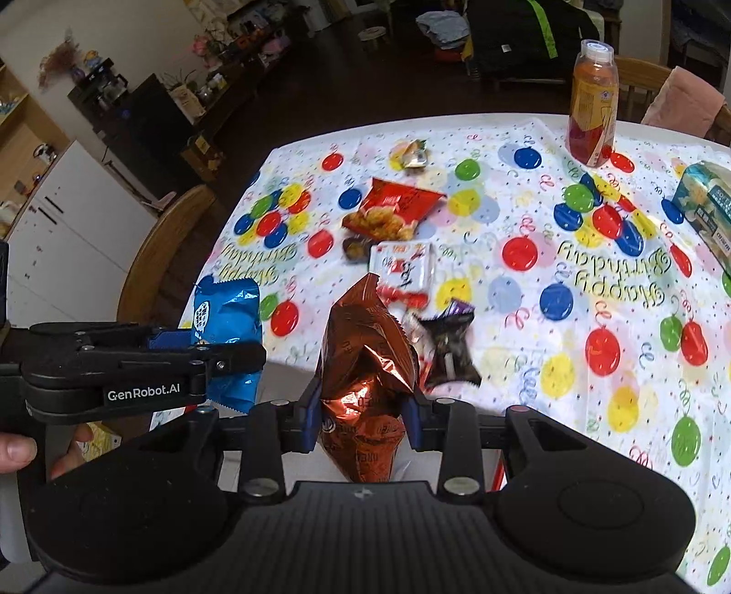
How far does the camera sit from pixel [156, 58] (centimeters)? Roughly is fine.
183 centimeters
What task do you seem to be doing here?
I seem to be picking up wrapped snacks from the table.
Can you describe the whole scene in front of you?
A table with a balloon-patterned birthday cloth has several wrapped snacks and a bottle on it. Two black grippers are in view, each with a shiny packet at its jaws. Behind the table is a room with a dark floor, chairs and white cabinets.
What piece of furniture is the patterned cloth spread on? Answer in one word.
Table
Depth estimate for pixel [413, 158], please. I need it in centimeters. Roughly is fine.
46 centimeters
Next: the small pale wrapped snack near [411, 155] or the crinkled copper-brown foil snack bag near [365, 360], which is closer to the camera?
the crinkled copper-brown foil snack bag
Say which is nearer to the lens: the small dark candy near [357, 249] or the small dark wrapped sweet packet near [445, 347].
the small dark wrapped sweet packet
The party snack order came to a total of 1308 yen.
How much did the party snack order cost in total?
The party snack order cost 1308 yen in total.
